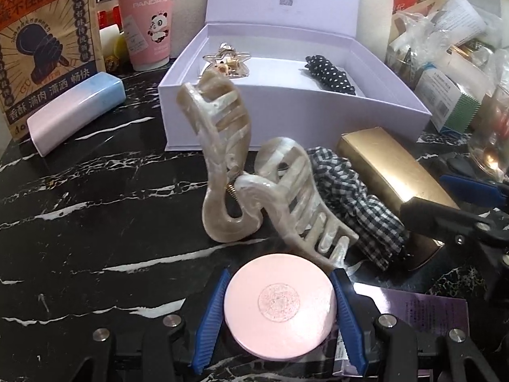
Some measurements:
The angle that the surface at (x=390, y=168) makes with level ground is 2 degrees.
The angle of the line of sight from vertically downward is 40 degrees.
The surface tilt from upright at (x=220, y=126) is 23 degrees.
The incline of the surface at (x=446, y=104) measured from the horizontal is 90 degrees.
